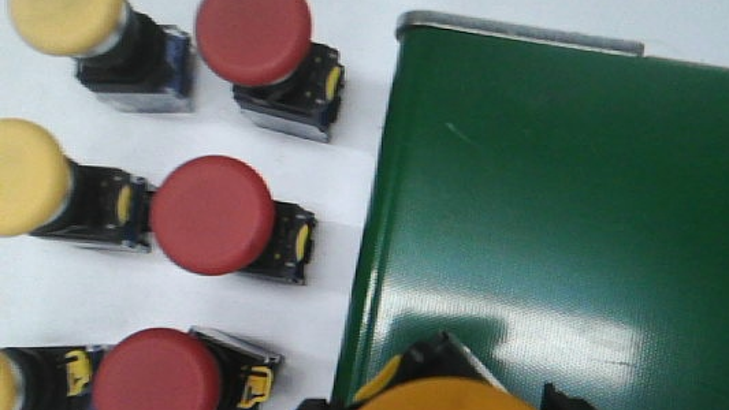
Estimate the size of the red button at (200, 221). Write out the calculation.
Actual size: about 3.8 cm
Edge pixels: (158, 243), (267, 188)
Apparent size = sqrt((267 - 158)^2 + (243 - 188)^2) = 122 px
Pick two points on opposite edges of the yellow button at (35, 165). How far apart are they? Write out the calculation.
Actual size: about 3.3 cm
Edge pixels: (35, 125), (35, 228)
Apparent size = 228 - 125 = 103 px
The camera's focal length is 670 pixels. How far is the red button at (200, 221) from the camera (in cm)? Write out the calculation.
Distance from the camera = focal length * actual size / apparent size = 670 * 3.8 / 122 = 20.9 cm
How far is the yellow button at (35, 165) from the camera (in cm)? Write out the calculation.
Distance from the camera = focal length * actual size / apparent size = 670 * 3.3 / 103 = 21.5 cm
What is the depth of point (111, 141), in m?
0.292
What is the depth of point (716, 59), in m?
0.286
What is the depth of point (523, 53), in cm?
21.8
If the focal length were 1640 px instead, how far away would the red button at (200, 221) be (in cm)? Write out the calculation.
Distance from the camera = focal length * actual size / apparent size = 1640 * 3.8 / 122 = 51.1 cm
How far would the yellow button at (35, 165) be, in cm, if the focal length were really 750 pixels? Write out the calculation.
Distance from the camera = focal length * actual size / apparent size = 750 * 3.3 / 103 = 24.0 cm
